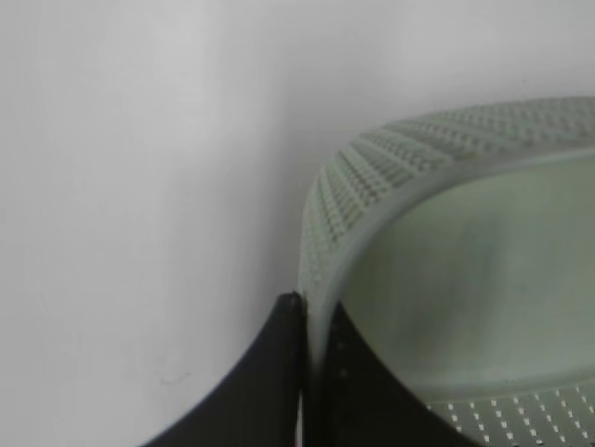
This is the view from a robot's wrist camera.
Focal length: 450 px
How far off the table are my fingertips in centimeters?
~12.1 cm.
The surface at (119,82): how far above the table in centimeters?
~0.0 cm.
